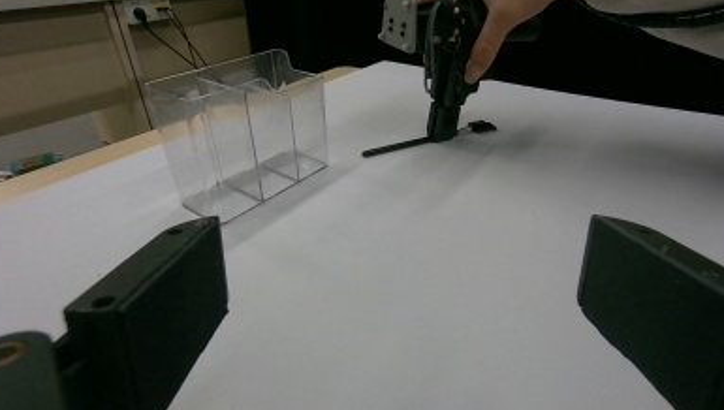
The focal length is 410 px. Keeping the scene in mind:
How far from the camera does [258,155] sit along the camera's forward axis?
31.8cm

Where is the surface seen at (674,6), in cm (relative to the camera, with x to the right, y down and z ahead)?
(25.5, -16.2, 32.5)

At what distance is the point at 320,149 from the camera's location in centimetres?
37.6

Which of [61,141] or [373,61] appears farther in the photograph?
[61,141]

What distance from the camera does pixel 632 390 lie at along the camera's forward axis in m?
0.195

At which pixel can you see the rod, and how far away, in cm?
(399, 145), 42.2 cm

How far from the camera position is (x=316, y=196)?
0.349 meters

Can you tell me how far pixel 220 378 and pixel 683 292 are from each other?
0.653ft

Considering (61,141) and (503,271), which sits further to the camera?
(61,141)

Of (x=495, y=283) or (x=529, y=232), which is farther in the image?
(x=529, y=232)

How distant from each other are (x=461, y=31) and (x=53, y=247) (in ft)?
1.200

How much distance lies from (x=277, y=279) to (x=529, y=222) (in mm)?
193

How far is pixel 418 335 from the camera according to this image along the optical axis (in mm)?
226

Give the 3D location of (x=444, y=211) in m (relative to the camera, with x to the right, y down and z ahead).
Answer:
(0.067, 0.005, 0.328)

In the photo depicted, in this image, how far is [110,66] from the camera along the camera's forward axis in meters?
1.466

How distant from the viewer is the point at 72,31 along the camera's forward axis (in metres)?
1.341

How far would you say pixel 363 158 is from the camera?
406 mm

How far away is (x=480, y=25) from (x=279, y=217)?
24.0 centimetres
